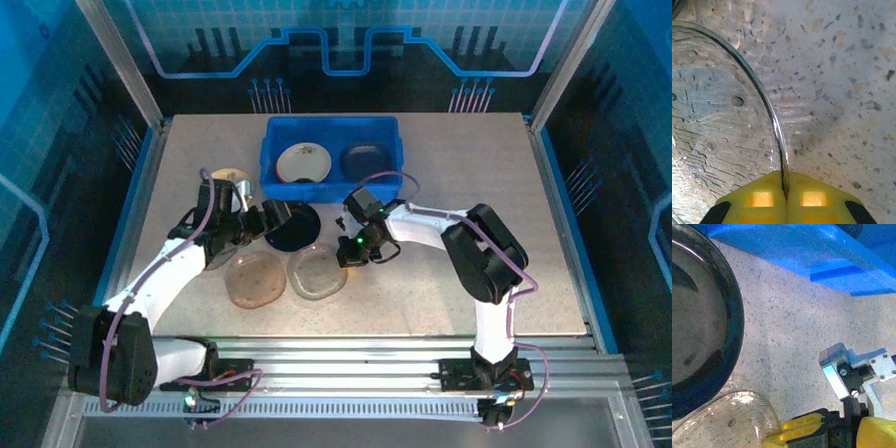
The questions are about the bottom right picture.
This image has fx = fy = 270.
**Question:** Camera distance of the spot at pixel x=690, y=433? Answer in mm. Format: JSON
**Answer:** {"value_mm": 216}

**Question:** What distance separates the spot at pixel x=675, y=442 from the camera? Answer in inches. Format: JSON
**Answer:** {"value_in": 8.1}

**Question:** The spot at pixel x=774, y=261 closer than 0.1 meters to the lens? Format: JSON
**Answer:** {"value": false}

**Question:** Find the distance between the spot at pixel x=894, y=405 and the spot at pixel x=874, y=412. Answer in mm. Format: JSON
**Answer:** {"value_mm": 361}

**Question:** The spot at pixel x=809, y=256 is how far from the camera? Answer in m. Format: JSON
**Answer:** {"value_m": 0.262}

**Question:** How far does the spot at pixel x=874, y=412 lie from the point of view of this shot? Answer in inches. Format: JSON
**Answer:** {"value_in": 9.0}

